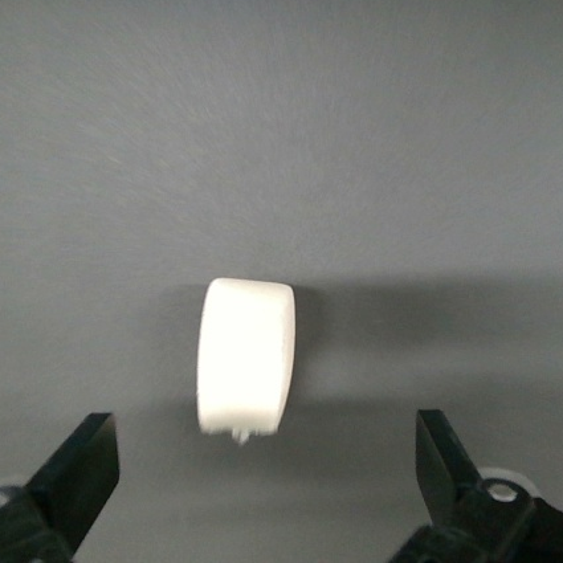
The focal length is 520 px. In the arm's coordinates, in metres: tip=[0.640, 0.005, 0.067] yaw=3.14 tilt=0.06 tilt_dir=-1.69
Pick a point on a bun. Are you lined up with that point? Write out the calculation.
Bun: at (248, 355)
Where the gripper would land: (273, 411)
Gap right in the picture: about -0.009 m
Gap up in the picture: about 0.022 m
Picture right, in the arm's axes = (cos(yaw), sin(yaw)) = (cos(3.14), sin(3.14)) = (-1.000, 0.002)
Picture up, in the arm's axes = (-sin(yaw), cos(yaw)) = (-0.002, -1.000)
Move = gap right * picture right + gap up * picture up = -0.009 * (-1.000, 0.002) + 0.022 * (-0.002, -1.000) = (0.009, -0.022) m
Target = tip + move = (0.640, 0.005) + (0.009, -0.022) = (0.649, -0.017) m
Length of the move = sqrt(0.009^2 + (-0.022)^2) = 0.024 m
Lined up (within 0.02 m)? 0.024 >= 0.02, so no
